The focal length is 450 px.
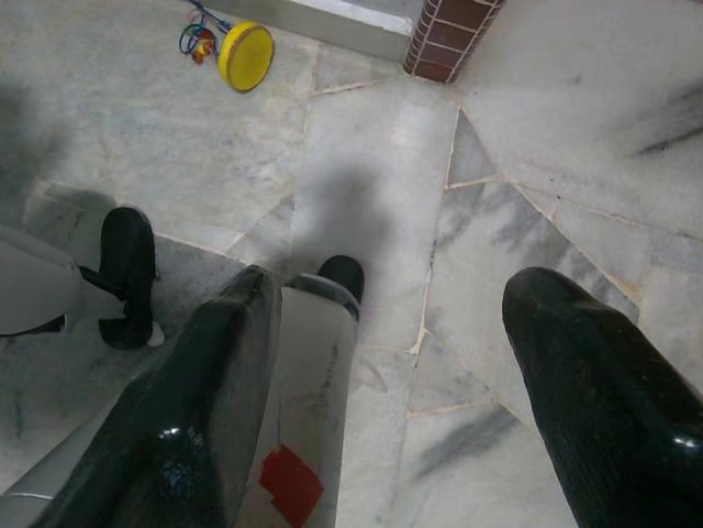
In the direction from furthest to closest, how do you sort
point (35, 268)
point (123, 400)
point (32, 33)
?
1. point (32, 33)
2. point (35, 268)
3. point (123, 400)

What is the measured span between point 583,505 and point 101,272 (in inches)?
26.13

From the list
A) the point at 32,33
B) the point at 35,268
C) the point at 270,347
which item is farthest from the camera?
the point at 32,33

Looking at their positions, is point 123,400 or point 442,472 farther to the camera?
point 442,472

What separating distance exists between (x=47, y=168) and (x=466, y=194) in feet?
1.980

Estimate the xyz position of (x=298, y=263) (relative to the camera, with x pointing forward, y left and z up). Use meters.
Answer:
(0.645, 0.078, -0.007)

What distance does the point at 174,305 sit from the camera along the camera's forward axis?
2.119ft

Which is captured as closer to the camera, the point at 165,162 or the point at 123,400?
the point at 123,400

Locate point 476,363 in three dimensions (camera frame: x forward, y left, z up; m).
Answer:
(0.654, -0.182, -0.153)

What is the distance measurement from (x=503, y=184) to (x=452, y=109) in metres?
0.130

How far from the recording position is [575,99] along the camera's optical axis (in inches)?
24.90

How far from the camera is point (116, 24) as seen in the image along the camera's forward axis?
2.070 ft

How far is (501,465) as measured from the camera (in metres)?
0.662

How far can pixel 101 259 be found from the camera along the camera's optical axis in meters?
0.620

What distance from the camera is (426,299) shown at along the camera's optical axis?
25.55 inches

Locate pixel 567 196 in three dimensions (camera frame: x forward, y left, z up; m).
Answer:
(0.645, -0.312, 0.090)

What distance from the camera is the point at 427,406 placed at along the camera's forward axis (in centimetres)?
65.5

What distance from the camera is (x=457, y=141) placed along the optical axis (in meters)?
0.640

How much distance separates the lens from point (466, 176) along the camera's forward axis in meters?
0.643

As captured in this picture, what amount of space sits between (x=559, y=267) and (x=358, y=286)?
29.9cm

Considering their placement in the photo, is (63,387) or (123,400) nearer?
(123,400)

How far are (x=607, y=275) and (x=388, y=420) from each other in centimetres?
38.7

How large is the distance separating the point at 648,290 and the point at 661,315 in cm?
4.2
